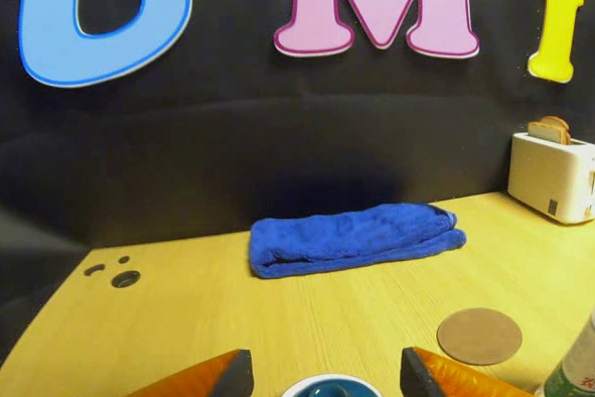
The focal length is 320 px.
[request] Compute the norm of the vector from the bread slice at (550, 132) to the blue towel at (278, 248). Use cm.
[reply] 54.2 centimetres
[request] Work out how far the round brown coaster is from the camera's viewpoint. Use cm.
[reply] 28.2 centimetres
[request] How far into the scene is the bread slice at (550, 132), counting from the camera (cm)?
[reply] 46.6 centimetres
